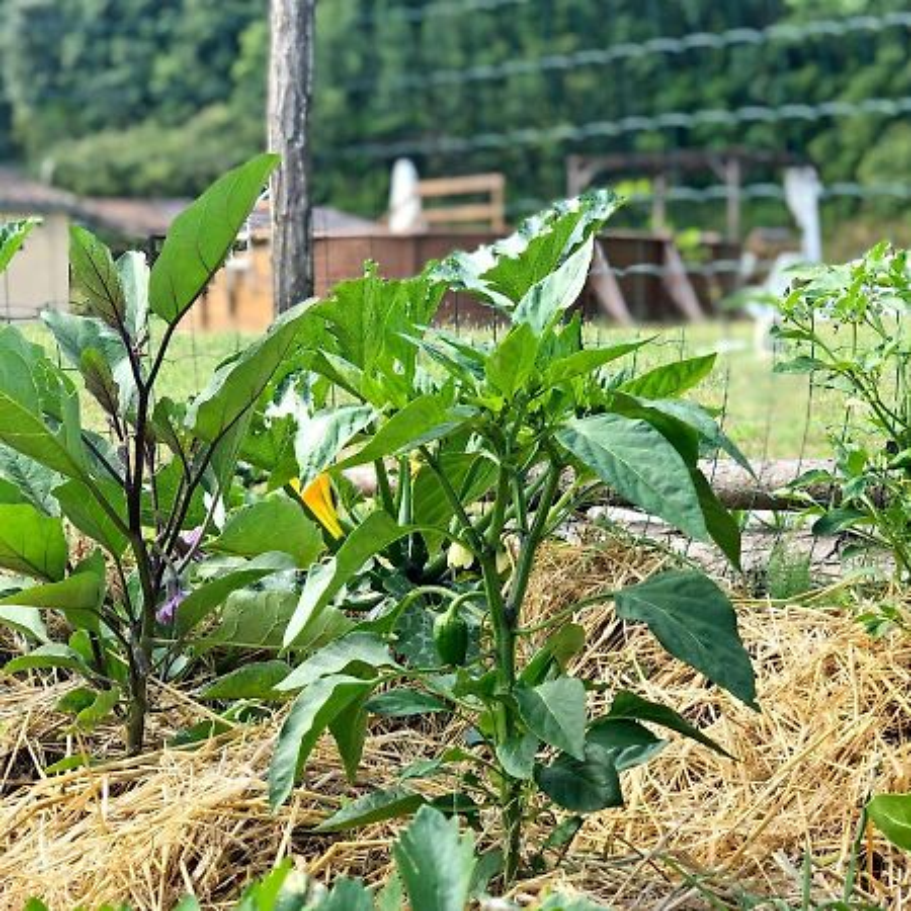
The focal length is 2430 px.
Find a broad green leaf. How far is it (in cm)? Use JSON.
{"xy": [527, 250], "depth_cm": 202.3}
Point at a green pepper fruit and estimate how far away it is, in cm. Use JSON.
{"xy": [450, 636], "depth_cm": 194.8}
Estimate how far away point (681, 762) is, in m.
2.14
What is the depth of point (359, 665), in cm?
193.6
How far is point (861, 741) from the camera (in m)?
2.13
